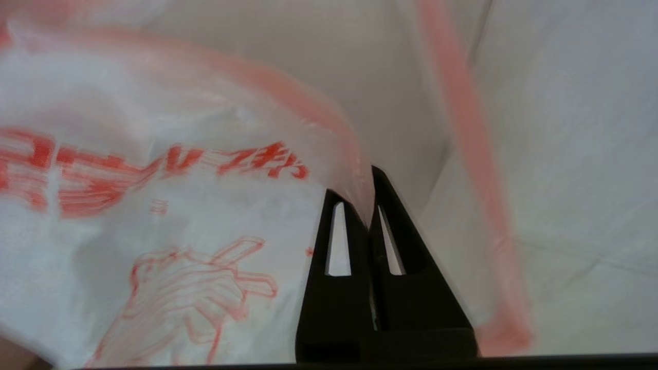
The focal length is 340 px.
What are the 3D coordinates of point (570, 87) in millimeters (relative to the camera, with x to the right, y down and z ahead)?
(140, -60, 190)

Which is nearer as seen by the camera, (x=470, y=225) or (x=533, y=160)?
(x=533, y=160)

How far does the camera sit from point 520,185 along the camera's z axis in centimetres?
23.2

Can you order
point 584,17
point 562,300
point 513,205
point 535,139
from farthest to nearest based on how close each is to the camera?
point 562,300
point 513,205
point 535,139
point 584,17

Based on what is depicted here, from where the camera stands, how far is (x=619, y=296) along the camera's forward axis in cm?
26.2

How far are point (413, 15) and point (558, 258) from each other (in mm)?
212

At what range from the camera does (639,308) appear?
263mm

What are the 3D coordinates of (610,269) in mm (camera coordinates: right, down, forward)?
(214, 59, 250)

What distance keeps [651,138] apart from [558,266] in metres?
0.113

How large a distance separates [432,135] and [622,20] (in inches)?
4.26

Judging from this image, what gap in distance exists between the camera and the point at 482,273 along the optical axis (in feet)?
0.879

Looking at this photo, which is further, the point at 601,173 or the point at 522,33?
the point at 601,173

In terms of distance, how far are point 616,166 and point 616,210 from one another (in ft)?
0.118

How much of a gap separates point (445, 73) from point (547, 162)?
0.092 metres

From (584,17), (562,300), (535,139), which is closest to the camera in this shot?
(584,17)

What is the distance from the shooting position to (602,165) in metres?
0.209

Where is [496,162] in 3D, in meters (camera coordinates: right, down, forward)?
(0.114, -0.019, 0.225)

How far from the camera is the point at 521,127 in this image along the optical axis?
210 millimetres

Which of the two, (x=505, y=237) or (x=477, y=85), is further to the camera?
(x=505, y=237)

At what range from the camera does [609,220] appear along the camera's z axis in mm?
228

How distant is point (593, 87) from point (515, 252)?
0.425ft

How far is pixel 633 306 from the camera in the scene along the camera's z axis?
0.864ft

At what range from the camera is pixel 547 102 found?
197 mm
